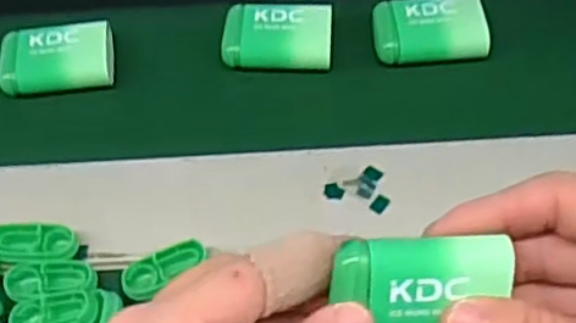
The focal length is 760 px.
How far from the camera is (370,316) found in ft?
0.708

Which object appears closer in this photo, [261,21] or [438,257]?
[438,257]

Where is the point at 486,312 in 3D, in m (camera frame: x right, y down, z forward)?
(0.056, 0.042, 0.212)

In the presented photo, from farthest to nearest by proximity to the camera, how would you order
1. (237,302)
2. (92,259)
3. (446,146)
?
(446,146), (92,259), (237,302)

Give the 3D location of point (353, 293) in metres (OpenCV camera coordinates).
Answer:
(0.019, 0.038, 0.216)

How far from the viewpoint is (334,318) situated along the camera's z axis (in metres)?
0.211

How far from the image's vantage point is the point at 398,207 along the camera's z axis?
1.015ft

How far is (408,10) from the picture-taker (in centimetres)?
36.3

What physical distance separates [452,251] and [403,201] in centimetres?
9.4

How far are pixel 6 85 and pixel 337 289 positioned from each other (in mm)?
206

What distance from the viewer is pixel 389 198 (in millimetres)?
312

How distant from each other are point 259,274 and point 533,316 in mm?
76

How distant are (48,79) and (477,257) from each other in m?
0.218

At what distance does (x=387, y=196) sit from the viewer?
0.312 metres

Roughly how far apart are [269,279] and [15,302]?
0.401 feet

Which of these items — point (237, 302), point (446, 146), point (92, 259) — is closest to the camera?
point (237, 302)

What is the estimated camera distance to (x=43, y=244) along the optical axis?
292 millimetres

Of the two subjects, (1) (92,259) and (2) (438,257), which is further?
(1) (92,259)

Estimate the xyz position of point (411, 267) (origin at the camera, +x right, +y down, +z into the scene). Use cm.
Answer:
(3.5, 3.0, 21.5)

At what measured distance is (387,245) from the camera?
0.216 meters

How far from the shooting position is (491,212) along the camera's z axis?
22.4cm

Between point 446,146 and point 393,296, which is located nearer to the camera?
point 393,296

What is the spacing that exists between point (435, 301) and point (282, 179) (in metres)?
0.118
